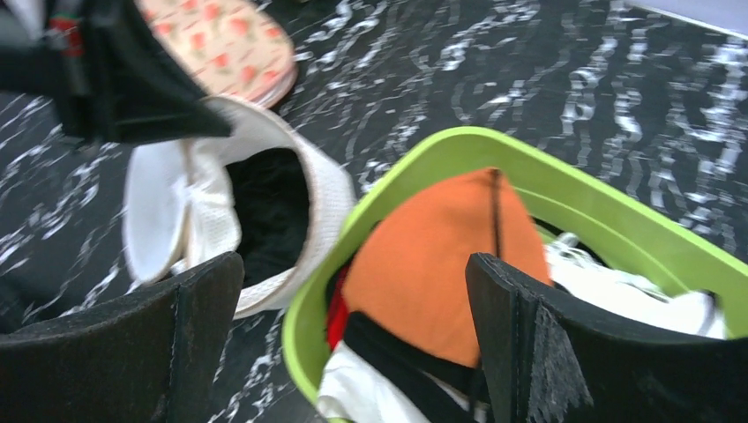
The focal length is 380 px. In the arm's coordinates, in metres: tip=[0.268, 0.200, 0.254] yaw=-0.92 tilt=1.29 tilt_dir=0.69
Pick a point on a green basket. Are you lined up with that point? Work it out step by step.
Green basket: pixel (639, 241)
Going straight down, the gripper lands at: (378, 304)
Error right in the picture ~ 0.219 m
Error up in the picture ~ 0.063 m
Picture right, in the arm's axes = (cos(yaw), sin(yaw)) = (cos(-0.92), sin(-0.92)) = (0.606, -0.796)
Picture up, in the arm's axes = (-sin(yaw), cos(yaw)) = (0.796, 0.606)
Move = error right * picture right + error up * picture up = 0.219 * (0.606, -0.796) + 0.063 * (0.796, 0.606) = (0.183, -0.136) m
Goal = tip + move = (0.268, 0.200) + (0.183, -0.136) = (0.451, 0.064) m
Distance to move = sqrt(0.183**2 + (-0.136)**2) = 0.228 m
Lined up (within 0.02 m)? 0.228 >= 0.02, so no
